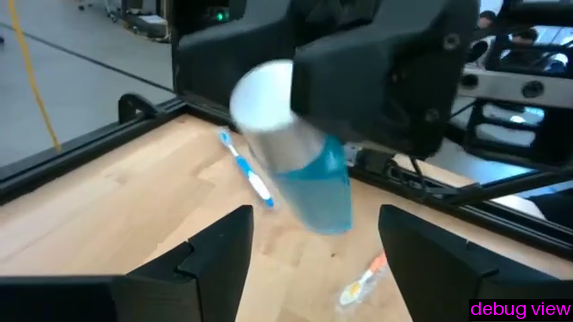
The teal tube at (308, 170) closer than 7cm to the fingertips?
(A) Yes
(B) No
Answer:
(A)
